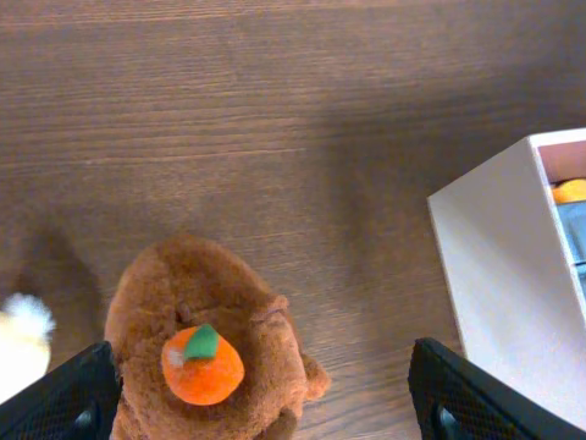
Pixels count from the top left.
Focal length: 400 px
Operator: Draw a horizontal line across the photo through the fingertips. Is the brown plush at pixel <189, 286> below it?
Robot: No
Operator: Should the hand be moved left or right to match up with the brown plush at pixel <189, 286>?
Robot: Left
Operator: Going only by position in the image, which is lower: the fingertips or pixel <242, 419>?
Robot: Pixel <242, 419>
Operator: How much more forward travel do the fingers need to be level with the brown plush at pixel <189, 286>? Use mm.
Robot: 51 millimeters
